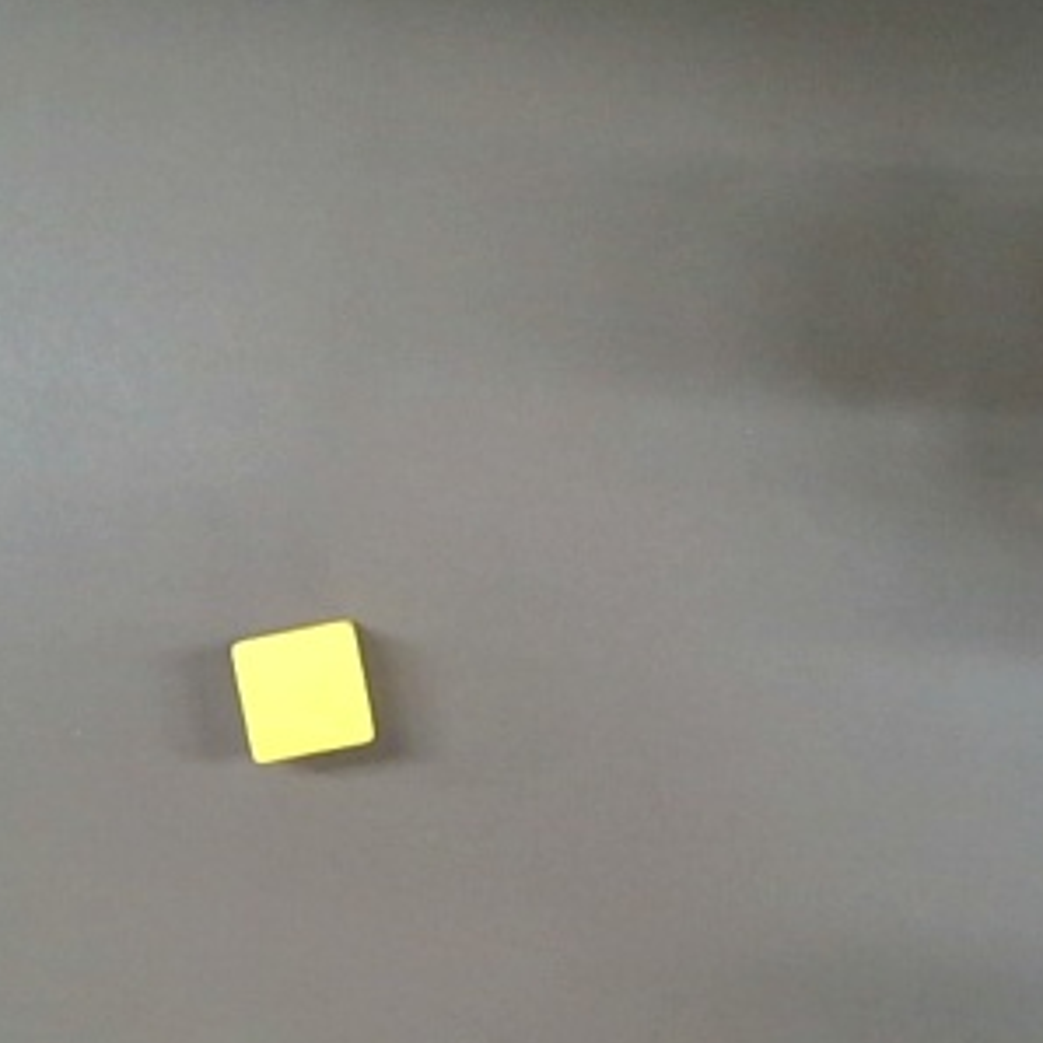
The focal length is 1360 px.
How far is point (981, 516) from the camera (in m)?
0.578
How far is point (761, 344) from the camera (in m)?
0.574
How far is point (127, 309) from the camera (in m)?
0.579
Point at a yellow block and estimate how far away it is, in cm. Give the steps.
Location: (306, 698)
Endpoints: (239, 705), (373, 680)
Size in the image = sqrt((373 - 239)**2 + (705 - 680)**2) = 136 px
Real size ~ 5.5 cm
Depth = focal length * real size / size in the image = 1360 * 5.5 / 136 = 55.0 cm
